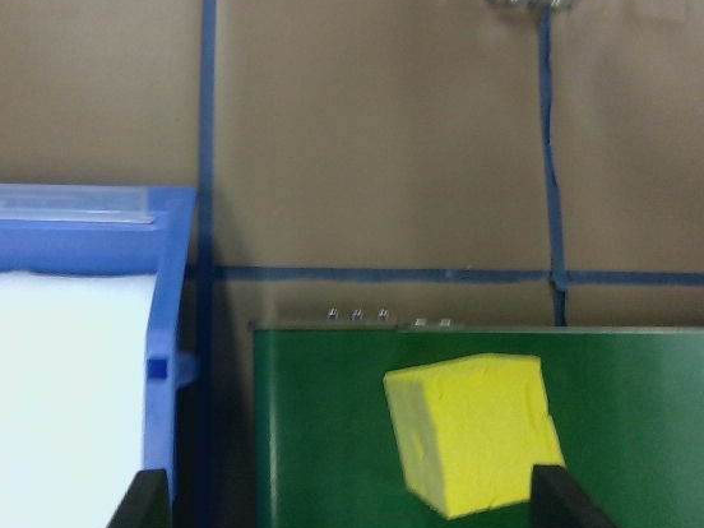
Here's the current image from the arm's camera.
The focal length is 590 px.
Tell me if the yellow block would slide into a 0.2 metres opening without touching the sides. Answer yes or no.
Yes.
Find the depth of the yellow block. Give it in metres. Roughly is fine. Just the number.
0.29
